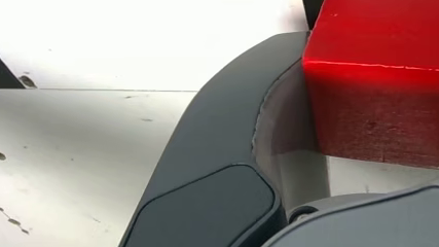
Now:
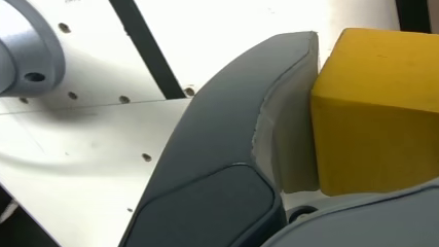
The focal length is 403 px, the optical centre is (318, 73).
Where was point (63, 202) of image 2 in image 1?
out of view
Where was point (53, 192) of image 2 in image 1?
out of view
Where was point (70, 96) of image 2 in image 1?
out of view
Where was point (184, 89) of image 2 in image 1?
[18, 76]
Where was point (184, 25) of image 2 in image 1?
out of view
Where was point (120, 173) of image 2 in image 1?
out of view
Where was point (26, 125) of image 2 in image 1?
out of view
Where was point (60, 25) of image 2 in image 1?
out of view
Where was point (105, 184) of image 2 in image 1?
out of view
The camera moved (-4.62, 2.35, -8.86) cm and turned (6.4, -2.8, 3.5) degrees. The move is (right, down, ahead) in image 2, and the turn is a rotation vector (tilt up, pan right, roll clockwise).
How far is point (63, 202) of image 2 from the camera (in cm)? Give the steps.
Same point in image 1: out of view, so can't triangulate
Depth ≈ 44.6 cm
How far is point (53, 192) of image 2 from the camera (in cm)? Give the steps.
Same point in image 1: out of view, so can't triangulate
Depth ≈ 43.9 cm
